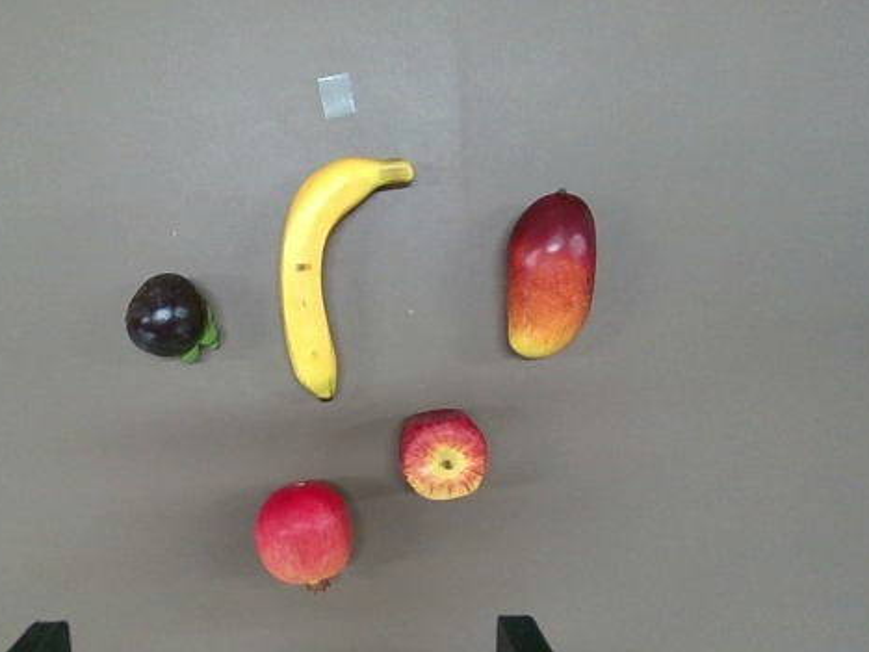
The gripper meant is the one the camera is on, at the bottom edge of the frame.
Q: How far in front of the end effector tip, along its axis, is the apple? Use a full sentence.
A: The approach depth from the fingertips to the apple is about 35.6 centimeters.
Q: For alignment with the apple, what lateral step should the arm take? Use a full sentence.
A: The side-to-side move that centers the gripper on the apple is 8.8 centimeters right.
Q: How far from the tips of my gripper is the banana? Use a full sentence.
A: From the fingertips, the distance to the banana comes to 38.8 centimeters.
